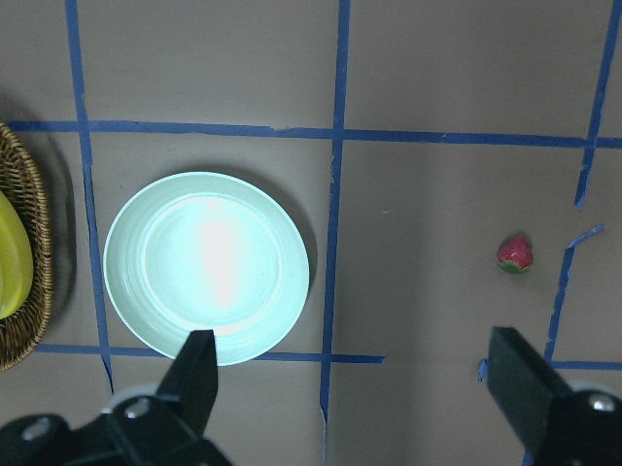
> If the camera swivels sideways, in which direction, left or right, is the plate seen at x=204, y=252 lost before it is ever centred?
right
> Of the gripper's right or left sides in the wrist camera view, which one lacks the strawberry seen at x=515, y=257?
left
